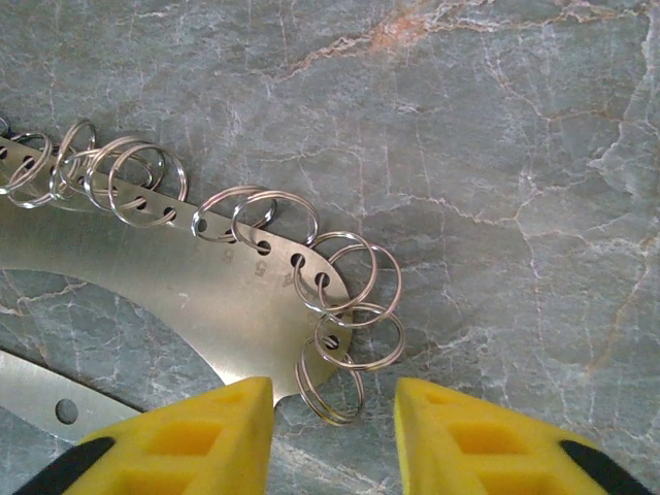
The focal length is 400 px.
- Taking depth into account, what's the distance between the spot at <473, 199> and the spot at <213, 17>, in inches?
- 3.6 in.
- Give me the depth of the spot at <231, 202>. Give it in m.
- 0.117 m.
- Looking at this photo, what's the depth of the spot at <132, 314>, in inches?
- 4.8 in.
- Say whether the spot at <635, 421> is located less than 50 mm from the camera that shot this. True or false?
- False.
